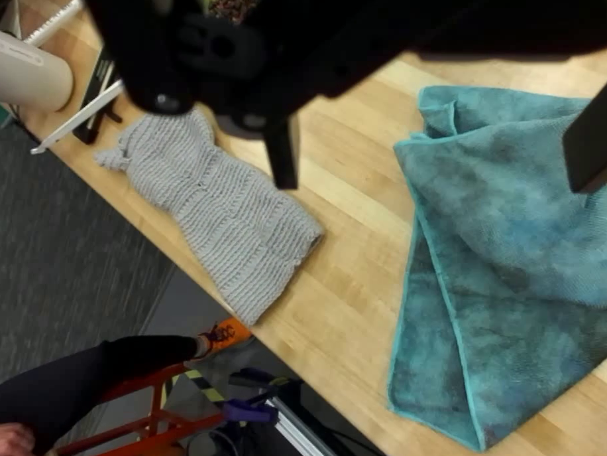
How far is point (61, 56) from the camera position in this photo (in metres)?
0.651

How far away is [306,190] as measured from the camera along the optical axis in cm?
44.2

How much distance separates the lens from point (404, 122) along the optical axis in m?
0.397

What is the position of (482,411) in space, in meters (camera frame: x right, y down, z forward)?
(0.124, 0.127, 0.331)

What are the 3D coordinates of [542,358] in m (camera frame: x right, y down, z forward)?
(0.162, 0.089, 0.322)

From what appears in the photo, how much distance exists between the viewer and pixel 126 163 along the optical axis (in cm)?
54.5

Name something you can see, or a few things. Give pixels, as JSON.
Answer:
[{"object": "teal towel", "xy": [523, 265]}]

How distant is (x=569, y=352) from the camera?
1.032ft

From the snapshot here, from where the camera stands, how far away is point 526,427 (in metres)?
0.338

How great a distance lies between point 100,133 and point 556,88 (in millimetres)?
500

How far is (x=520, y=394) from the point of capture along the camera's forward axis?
12.75 inches

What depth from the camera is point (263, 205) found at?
1.489ft
